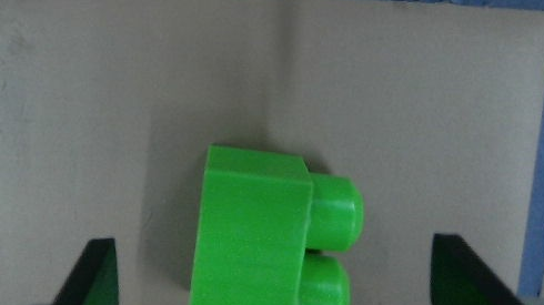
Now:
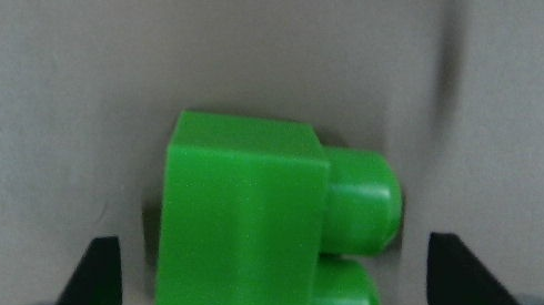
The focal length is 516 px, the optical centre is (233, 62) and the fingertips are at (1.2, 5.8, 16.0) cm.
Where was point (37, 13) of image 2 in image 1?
[108, 74]
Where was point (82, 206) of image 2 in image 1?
[134, 215]
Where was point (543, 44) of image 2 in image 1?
[467, 102]
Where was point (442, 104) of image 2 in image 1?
[395, 144]
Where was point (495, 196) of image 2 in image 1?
[435, 211]
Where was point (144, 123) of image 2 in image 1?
[182, 154]
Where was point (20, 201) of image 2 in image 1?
[88, 210]
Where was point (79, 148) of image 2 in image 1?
[133, 171]
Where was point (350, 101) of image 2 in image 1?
[330, 139]
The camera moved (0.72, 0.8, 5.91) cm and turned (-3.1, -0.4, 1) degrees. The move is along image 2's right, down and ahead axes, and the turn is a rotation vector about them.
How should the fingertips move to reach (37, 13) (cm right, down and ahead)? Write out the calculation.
In image 1: (108, 74)
Lens distortion: small
Corrected for the turn = (108, 74) rotated by (3.1, 0.4, -1) degrees = (112, 48)
Disparity in x = 112 - 37 = 75 px
Pixels from centre = 112 - 233 = -121 px
Depth = (focal length * move right - pixels from centre * move ahead) / disparity = (516 * 0.72 - (-121) * 5.91) / 75 = (371.52 - (-715.11)) / 75 = 1086.63 / 75 = 14.5 cm
Right of the camera = (x - centre x) * depth / focal length = (37 - 233) * 14.5 / 516 = -5.5 cm
Down from the camera = (y - centre y) * depth / focal length = (13 - 62) * 14.5 / 516 = -1.4 cm
From the fingertips = (right, down, depth) - fingertips = (-5.5, -1.4, 14.5) - (1.2, 5.8, 16.0) = (-6.7, -7.2, -1.5) cm
Between the fingers? no
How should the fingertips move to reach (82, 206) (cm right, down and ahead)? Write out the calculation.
In image 1: (134, 215)
Lens distortion: small
Corrected for the turn = (134, 215) rotated by (3.1, 0.4, -1) degrees = (142, 187)
Disparity in x = 142 - 82 = 60 px
Pixels from centre = 142 - 233 = -91 px
Depth = (focal length * move right - pixels from centre * move ahead) / disparity = (516 * 0.72 - (-91) * 5.91) / 60 = (371.52 - (-537.81)) / 60 = 909.33 / 60 = 15.2 cm
Right of the camera = (x - centre x) * depth / focal length = (82 - 233) * 15.2 / 516 = -4.4 cm
Down from the camera = (y - centre y) * depth / focal length = (206 - 62) * 15.2 / 516 = 4.2 cm
From the fingertips = (right, down, depth) - fingertips = (-4.4, 4.2, 15.2) - (1.2, 5.8, 16.0) = (-5.6, -1.6, -0.8) cm
Between the fingers? no
